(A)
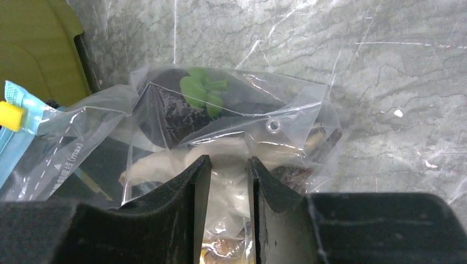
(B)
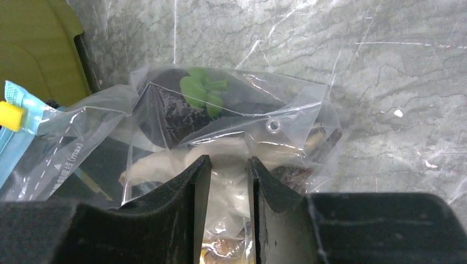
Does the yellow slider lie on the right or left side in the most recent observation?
left
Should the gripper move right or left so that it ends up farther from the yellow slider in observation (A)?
right
